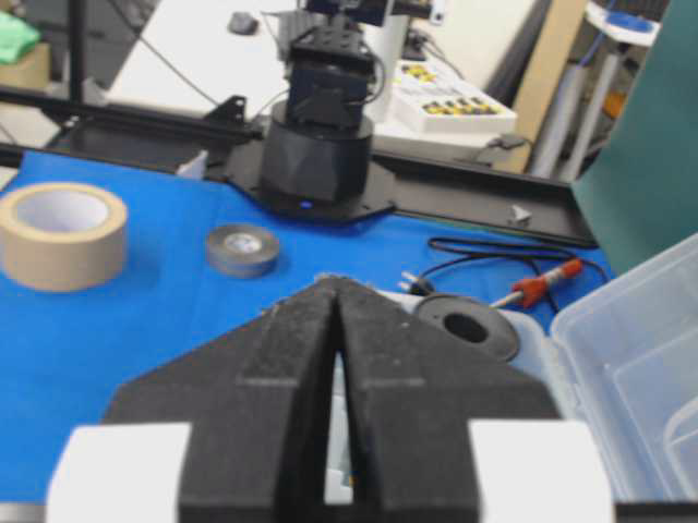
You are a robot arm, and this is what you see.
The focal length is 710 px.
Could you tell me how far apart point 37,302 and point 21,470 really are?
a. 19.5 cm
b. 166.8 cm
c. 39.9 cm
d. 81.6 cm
a. 19.5 cm
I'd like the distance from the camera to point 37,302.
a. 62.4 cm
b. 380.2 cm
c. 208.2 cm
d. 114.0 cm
a. 62.4 cm
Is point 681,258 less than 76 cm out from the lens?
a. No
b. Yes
b. Yes
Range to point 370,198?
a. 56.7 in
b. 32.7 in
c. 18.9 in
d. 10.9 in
b. 32.7 in
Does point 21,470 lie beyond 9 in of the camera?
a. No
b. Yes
b. Yes
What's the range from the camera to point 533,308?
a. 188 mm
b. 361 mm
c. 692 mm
c. 692 mm
